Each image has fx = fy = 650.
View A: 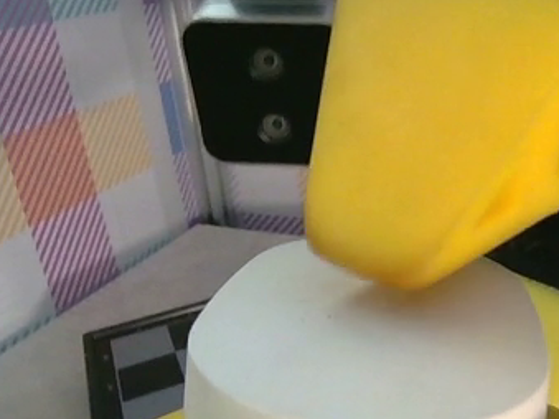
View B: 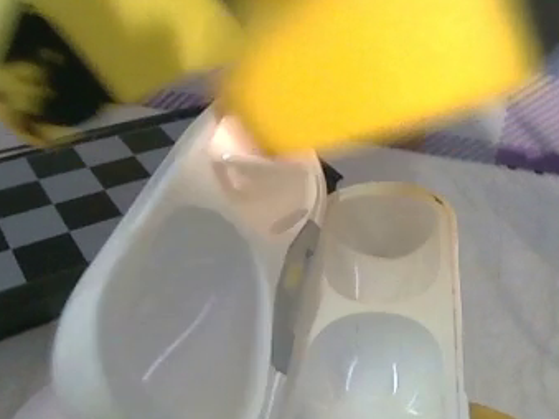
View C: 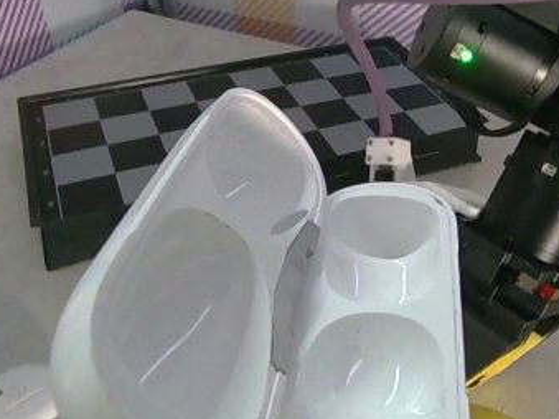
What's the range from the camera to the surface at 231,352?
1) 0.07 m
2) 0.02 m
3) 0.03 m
1) 0.07 m
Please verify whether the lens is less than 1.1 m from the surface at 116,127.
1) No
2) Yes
2) Yes
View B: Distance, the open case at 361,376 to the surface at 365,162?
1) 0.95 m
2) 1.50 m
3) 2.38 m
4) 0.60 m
4) 0.60 m
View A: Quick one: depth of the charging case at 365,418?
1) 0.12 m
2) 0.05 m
2) 0.05 m
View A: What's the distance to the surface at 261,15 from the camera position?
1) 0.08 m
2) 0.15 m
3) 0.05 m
2) 0.15 m
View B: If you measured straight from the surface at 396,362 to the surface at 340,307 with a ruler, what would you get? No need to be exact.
0.01 m
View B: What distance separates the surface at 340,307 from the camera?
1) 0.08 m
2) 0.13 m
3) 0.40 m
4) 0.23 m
1) 0.08 m
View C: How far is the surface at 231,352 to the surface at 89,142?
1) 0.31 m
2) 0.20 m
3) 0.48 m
3) 0.48 m
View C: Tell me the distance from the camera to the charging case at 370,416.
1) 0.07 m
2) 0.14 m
1) 0.07 m
